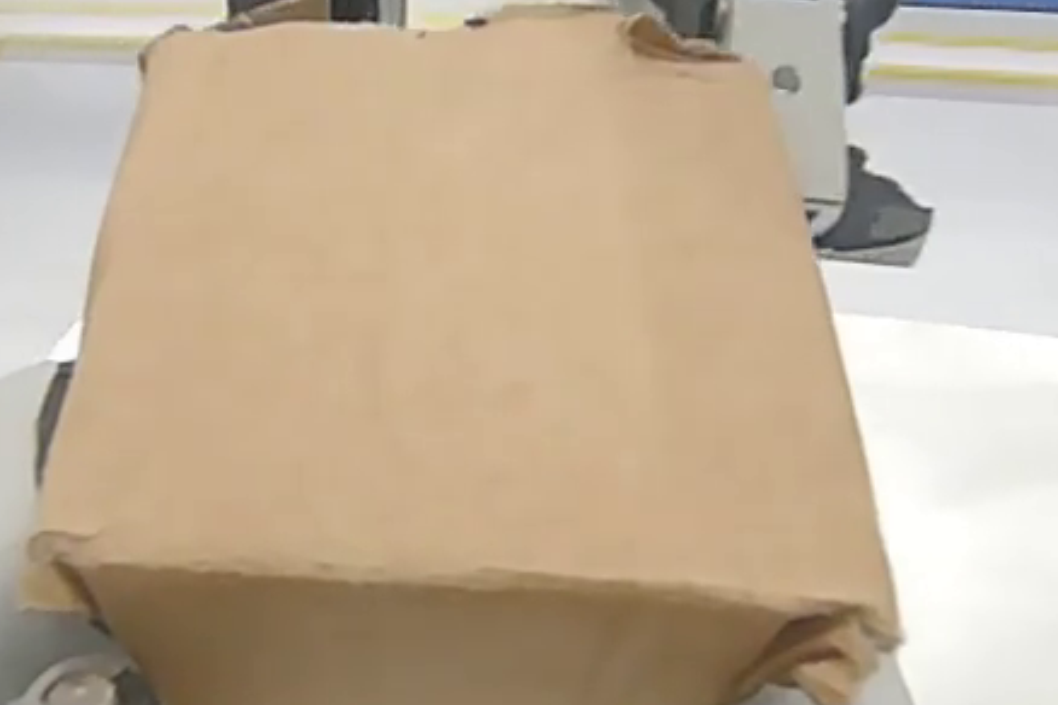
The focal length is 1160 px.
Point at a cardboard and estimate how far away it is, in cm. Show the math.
Position in the image: (455, 452)
Edge pixels: (49, 459), (877, 532)
Size in the image = √((877 − 49)² + (532 − 459)²) = 831 px
Real size ≈ 6.5 cm
Distance = focal length × real size ÷ size in the image = 1160 × 6.5 ÷ 831 = 9.1 cm
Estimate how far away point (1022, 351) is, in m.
0.647
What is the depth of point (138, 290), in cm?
9.9
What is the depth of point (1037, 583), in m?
0.485
